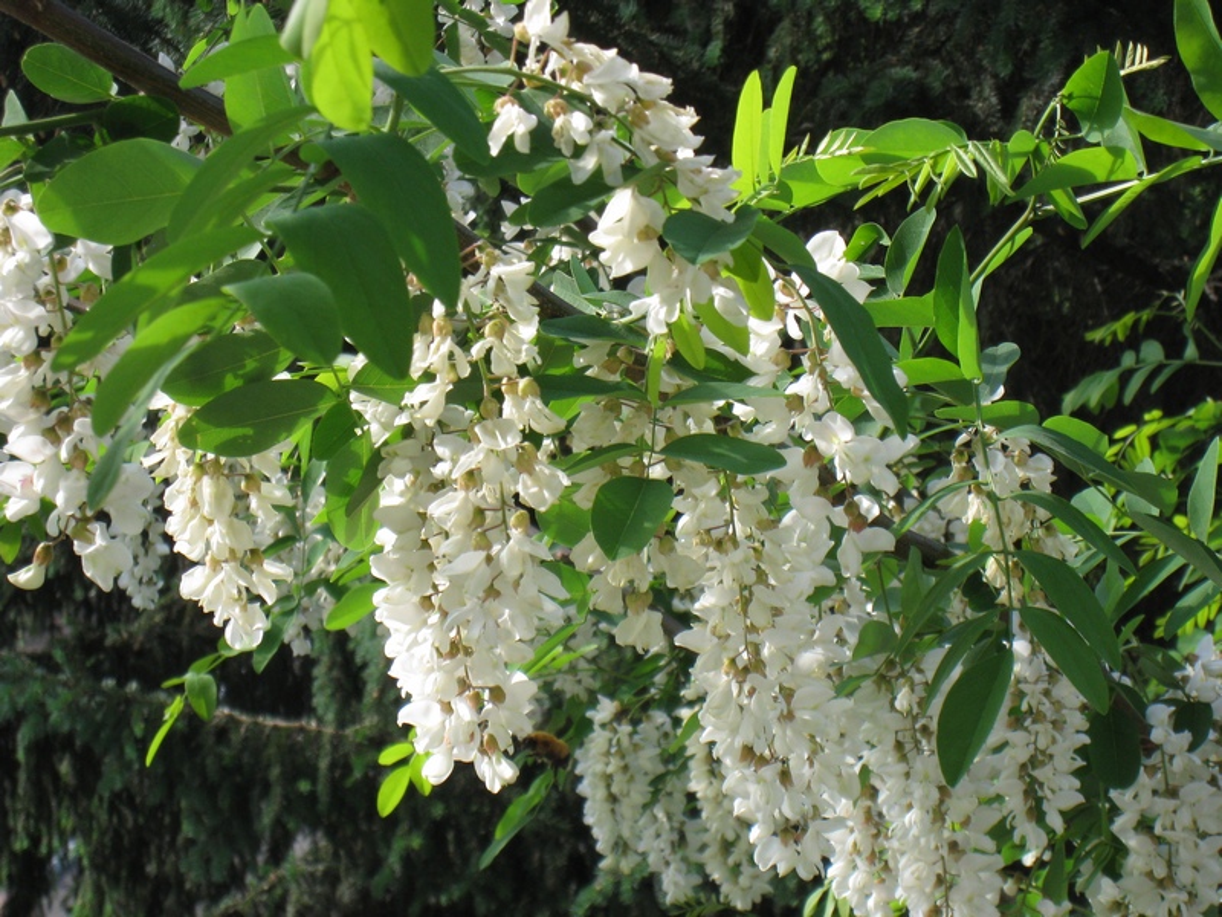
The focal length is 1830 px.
(1) Work out whether the shaded leaf located at [254, 416] or the green leaflet located at [145, 292] is the more distant one.
Solution: The shaded leaf.
